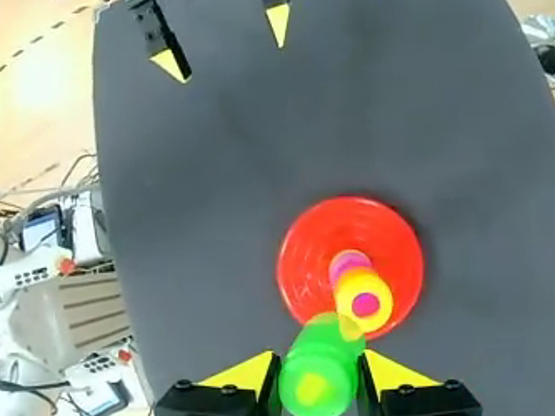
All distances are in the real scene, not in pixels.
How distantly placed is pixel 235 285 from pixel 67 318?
15.26 inches

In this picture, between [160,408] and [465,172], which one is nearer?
[160,408]

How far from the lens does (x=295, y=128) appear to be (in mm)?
440

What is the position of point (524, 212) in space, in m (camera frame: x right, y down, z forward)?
(0.312, 0.001, 0.371)

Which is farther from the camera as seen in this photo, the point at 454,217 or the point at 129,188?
the point at 129,188

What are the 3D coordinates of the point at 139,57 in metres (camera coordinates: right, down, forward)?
(-0.230, -0.243, 0.504)

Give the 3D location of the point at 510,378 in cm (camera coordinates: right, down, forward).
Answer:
(30.0, 22.6, 34.8)

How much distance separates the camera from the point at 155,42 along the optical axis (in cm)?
26.9

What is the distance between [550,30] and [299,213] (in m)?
1.480

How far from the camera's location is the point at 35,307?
48.7 centimetres

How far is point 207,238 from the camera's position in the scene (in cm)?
44.7

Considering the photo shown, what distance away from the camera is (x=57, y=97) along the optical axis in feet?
4.858

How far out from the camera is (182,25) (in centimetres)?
49.5

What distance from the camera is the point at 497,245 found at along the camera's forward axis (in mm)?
375

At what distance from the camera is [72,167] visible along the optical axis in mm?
1397

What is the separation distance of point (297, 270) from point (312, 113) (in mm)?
197

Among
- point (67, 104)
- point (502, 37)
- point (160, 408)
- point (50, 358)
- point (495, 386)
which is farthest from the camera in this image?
point (67, 104)

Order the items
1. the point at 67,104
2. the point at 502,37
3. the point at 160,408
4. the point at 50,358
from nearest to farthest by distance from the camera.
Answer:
the point at 160,408, the point at 502,37, the point at 50,358, the point at 67,104

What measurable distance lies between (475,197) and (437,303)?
0.142 m

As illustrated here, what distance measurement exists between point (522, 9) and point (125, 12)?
1529 millimetres

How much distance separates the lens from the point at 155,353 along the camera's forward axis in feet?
1.468

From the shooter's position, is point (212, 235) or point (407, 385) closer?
point (407, 385)

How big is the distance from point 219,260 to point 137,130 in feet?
0.755
